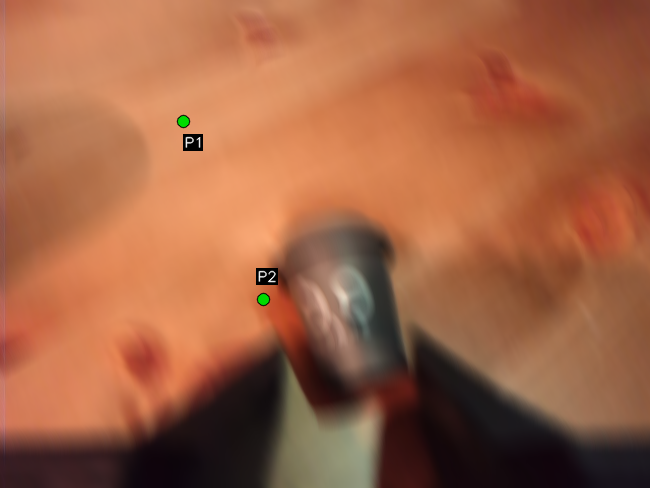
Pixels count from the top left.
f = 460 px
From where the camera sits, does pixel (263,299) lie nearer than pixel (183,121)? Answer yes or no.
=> Yes
